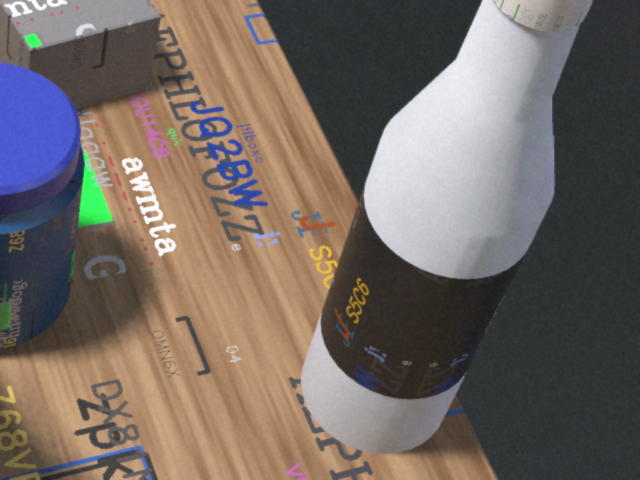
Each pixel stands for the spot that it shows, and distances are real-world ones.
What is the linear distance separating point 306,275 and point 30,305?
125 mm

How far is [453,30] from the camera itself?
1.67m

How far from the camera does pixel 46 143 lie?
519 millimetres

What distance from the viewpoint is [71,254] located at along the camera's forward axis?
56.4cm

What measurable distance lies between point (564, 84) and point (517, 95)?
1225 mm

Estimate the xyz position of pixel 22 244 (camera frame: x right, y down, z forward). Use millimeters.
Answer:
(-104, 2, 525)

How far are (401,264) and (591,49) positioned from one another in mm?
1248

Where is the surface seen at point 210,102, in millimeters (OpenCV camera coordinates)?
(-50, -62, 681)

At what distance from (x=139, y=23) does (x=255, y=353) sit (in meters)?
0.15

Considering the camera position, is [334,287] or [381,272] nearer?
[381,272]

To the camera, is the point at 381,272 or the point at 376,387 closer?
the point at 381,272

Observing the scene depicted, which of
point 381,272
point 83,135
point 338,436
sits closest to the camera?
point 381,272

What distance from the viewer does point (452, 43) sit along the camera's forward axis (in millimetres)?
1654

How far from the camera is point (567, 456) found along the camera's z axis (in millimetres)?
1346

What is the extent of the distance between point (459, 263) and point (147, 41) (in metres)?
0.22

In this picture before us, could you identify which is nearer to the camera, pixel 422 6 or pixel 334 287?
pixel 334 287

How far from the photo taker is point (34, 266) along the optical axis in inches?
21.26

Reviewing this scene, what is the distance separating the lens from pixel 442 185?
0.47 m

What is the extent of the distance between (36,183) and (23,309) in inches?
2.67

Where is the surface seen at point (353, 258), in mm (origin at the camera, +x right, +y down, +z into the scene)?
(12, 6, 522)

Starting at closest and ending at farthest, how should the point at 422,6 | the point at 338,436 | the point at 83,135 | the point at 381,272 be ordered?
the point at 381,272 → the point at 338,436 → the point at 83,135 → the point at 422,6

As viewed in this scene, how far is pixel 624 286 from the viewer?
4.871 ft

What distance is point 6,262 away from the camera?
1.739 ft
